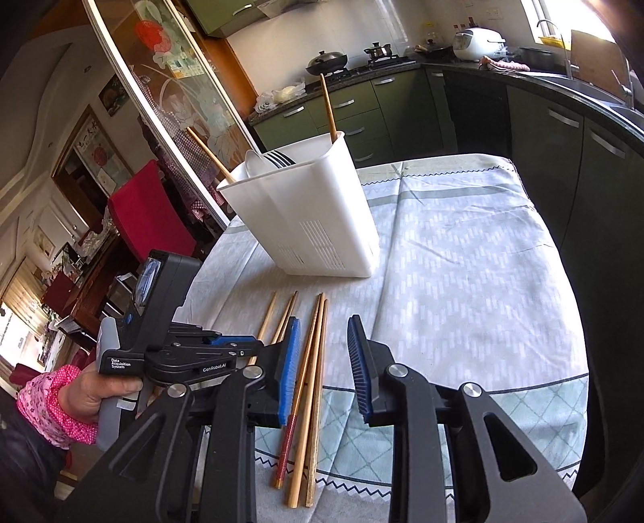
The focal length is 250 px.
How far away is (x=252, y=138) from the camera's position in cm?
151.1

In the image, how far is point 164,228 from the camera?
1069mm

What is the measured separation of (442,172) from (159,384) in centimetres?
47.1

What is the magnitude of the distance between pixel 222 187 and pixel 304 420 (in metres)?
0.25

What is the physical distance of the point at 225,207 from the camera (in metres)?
1.10

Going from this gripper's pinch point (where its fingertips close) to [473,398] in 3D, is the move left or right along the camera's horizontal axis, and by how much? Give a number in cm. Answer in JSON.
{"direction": "right", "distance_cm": 4.8}

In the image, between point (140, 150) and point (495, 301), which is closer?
point (495, 301)

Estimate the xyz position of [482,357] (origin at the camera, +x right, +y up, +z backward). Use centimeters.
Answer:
(14.4, -8.1, -17.4)

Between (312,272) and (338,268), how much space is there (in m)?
0.04

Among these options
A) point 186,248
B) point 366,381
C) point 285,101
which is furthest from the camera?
point 285,101

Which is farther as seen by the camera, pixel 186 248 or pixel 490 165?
pixel 186 248

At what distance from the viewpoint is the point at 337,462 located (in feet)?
0.54

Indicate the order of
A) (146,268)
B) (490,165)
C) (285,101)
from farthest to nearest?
(285,101)
(490,165)
(146,268)

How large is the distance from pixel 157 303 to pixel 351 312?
193mm

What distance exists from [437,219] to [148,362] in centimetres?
35.4

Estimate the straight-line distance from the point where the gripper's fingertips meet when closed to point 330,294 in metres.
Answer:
0.17

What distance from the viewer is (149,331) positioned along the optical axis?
14.9 cm

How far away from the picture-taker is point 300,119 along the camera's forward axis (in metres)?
1.49

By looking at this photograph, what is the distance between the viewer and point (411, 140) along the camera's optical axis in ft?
5.15

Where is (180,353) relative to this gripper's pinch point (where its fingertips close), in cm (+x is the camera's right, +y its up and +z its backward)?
(-11.4, -3.5, -4.0)

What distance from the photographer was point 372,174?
0.45 meters

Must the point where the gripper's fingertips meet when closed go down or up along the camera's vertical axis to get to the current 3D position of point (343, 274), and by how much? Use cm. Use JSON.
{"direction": "up", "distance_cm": 2.5}

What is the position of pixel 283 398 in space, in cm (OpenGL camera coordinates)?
(-1.2, -4.4, -7.2)

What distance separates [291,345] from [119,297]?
320.7cm

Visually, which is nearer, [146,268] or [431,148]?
[146,268]

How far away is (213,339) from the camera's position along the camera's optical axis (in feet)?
0.81

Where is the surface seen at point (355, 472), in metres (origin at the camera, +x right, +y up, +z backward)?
(0.029, -0.173, -0.151)
